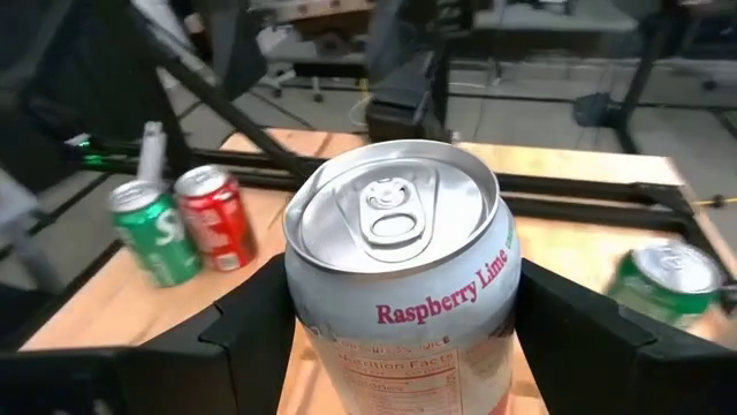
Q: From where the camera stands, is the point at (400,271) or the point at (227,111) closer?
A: the point at (400,271)
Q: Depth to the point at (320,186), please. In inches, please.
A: 3.9 inches
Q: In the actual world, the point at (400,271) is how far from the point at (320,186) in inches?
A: 1.4 inches
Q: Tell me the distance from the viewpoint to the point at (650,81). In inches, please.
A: 104.4 inches
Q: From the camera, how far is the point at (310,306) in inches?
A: 3.3 inches
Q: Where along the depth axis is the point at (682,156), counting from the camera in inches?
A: 79.6 inches
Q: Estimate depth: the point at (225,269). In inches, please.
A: 17.9 inches
